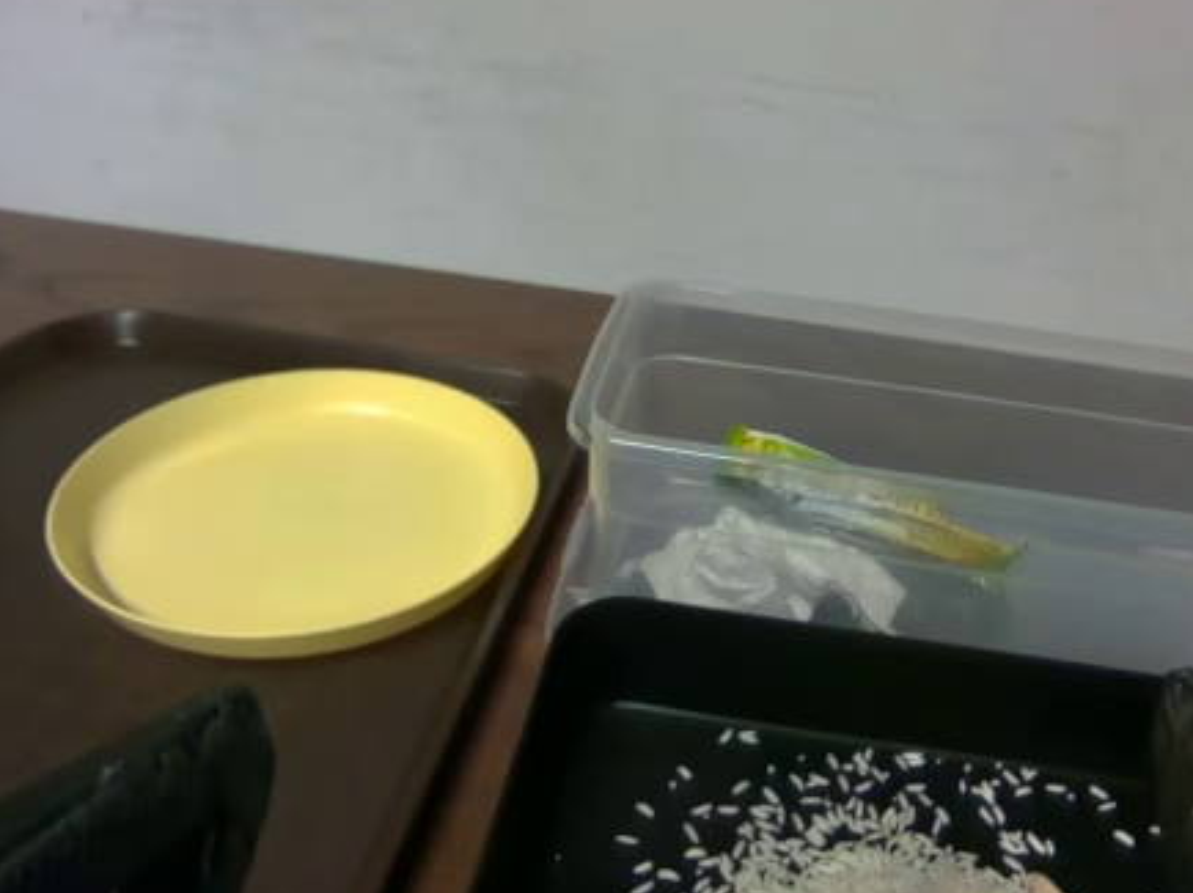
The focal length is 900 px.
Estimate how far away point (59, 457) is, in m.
0.394
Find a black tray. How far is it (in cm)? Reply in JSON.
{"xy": [672, 671], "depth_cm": 30.4}
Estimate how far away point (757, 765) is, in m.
0.295
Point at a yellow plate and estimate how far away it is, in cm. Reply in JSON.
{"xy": [298, 506], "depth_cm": 37.8}
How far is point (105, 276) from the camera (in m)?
0.557
